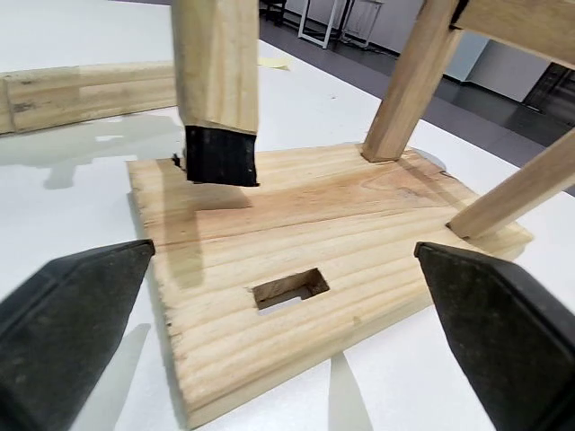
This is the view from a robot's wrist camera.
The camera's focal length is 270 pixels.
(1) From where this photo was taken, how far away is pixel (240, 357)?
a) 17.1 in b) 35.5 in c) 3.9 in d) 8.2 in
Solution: c) 3.9 in
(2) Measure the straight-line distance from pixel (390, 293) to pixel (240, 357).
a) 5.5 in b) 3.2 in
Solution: b) 3.2 in
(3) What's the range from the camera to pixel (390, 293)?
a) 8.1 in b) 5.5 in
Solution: b) 5.5 in
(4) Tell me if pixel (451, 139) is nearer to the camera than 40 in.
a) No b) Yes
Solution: b) Yes
